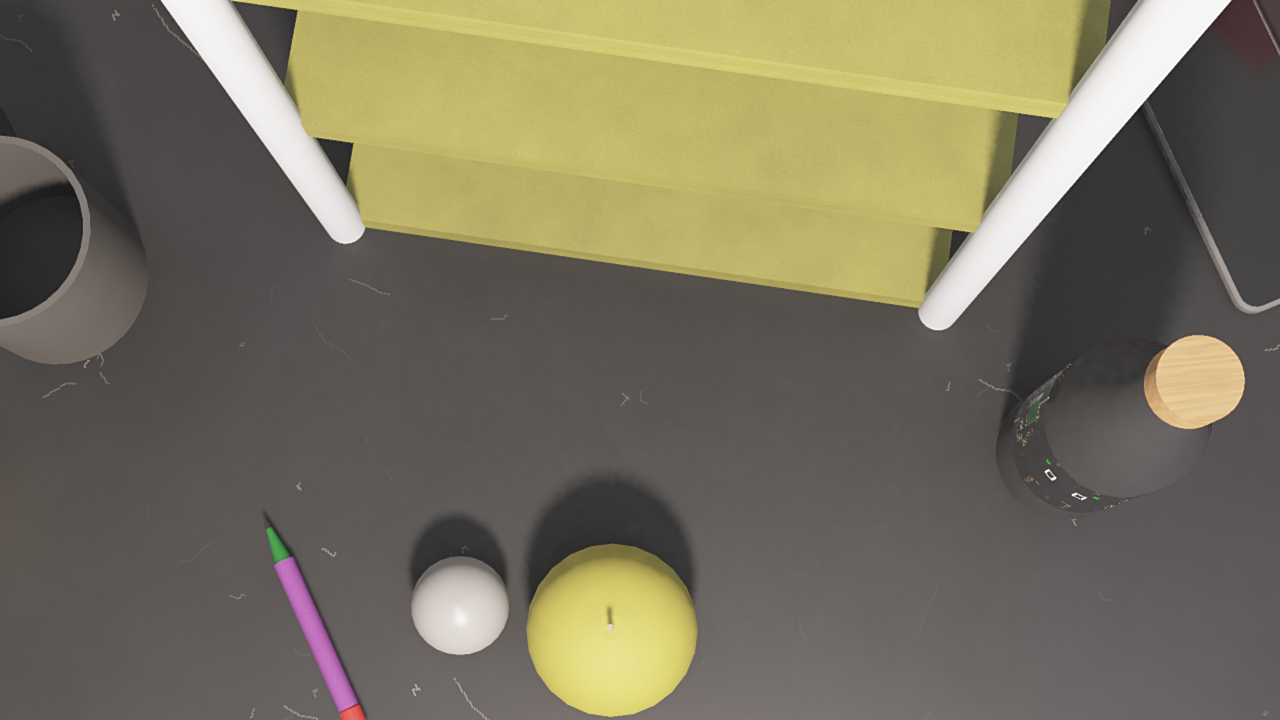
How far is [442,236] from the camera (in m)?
0.923

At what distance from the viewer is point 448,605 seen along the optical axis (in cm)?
85.9

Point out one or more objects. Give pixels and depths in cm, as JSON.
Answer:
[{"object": "bottle", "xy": [1116, 424], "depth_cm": 73.9}]

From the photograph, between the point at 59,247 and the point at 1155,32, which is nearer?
the point at 1155,32

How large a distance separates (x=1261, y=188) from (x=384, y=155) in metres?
0.402

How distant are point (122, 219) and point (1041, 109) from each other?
464mm

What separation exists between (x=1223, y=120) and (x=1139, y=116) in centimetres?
3.8

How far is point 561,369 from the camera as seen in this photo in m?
0.918

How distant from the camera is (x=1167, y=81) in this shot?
0.929m

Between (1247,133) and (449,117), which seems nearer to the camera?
(449,117)

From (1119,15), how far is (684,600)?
1.138ft

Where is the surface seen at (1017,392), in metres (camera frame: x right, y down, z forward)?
(0.172, 0.015, 0.915)

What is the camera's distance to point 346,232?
2.977 ft

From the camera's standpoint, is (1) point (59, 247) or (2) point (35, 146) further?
(1) point (59, 247)

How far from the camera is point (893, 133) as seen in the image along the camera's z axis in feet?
2.478

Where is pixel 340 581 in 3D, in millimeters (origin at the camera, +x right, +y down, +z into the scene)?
(-135, 100, 903)

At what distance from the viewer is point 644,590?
0.839m

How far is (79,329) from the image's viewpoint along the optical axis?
2.861 ft
